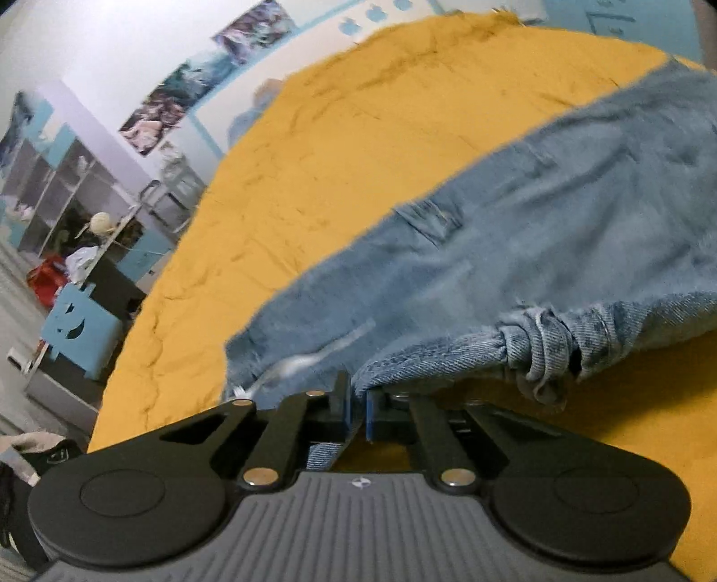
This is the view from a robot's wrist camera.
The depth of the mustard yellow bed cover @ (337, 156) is 0.773 meters.
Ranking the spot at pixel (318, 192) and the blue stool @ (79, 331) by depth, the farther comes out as the blue stool @ (79, 331).
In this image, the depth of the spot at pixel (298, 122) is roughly 1.149 meters.
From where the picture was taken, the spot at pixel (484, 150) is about 0.467 meters away.
